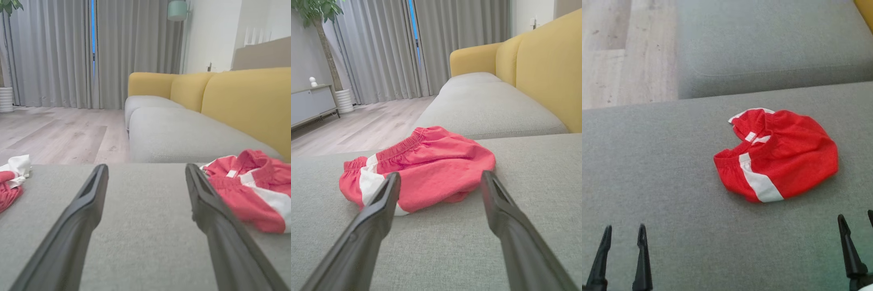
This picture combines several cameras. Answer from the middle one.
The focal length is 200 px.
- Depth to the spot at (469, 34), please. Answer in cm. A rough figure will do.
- I'd say 338 centimeters.
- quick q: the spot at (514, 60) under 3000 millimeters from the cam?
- yep
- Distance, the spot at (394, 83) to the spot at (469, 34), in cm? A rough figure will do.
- Around 155 centimeters, point to point.
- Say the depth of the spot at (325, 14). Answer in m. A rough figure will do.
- 2.86 meters, roughly.
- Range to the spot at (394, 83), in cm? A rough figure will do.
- Looks like 385 centimeters.
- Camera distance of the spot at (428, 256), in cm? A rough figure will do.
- The camera is 20 centimeters from the spot at (428, 256).
